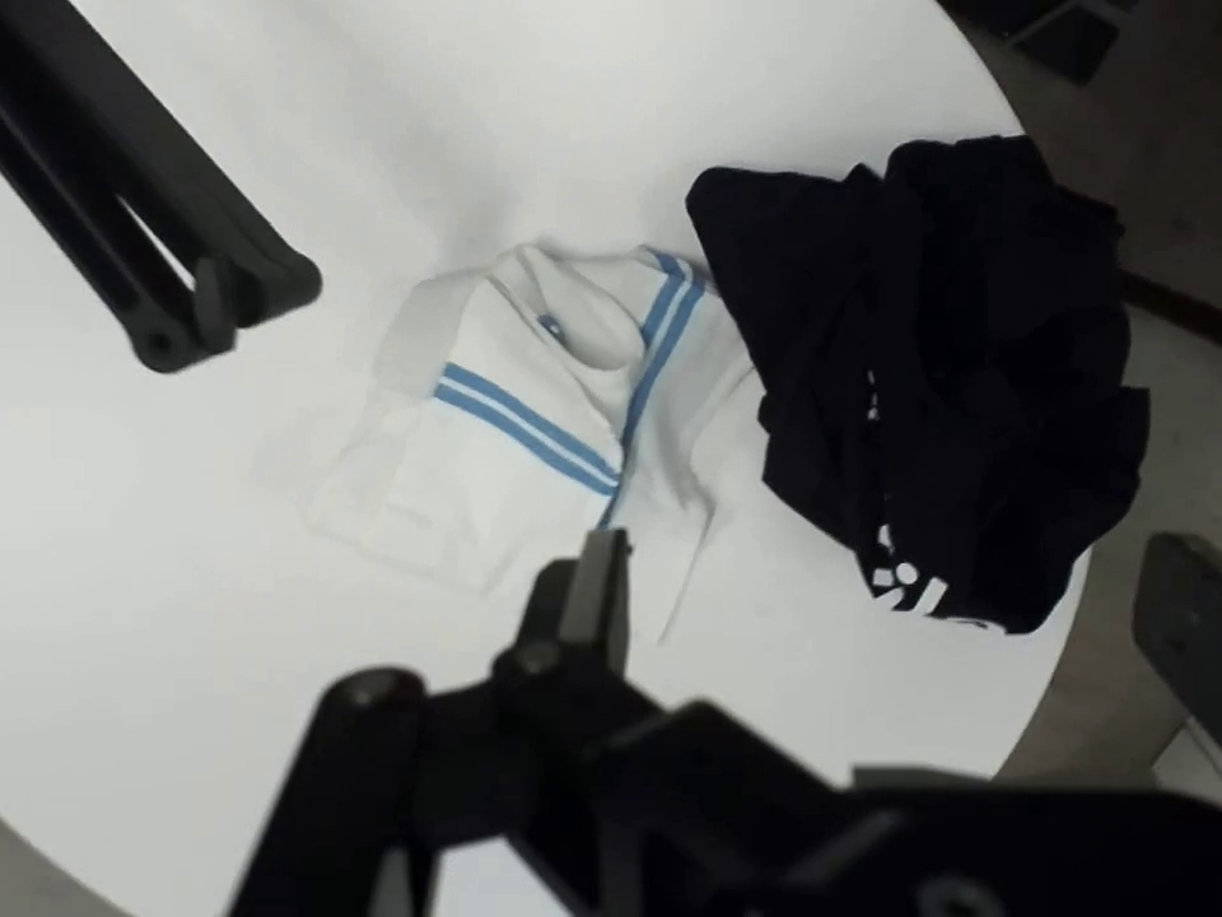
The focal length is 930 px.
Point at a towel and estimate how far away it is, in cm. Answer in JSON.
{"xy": [525, 470], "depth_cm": 59.7}
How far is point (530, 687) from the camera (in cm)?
11.0
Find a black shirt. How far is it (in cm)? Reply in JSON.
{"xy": [956, 358], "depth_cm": 51.9}
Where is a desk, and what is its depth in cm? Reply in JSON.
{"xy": [80, 548], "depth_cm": 66.7}
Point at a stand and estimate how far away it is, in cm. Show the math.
Location: (80, 142)
Opposite edges: (28, 207), (161, 104)
Size in pixels = √((161 - 28)² + (207 - 104)²) = 168 px
True size ≈ 6.3 cm
Distance from the camera = focal length × true size / size in pixels = 930 × 6.3 / 168 = 34.9 cm
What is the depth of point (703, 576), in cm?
65.9
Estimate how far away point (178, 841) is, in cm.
74.1
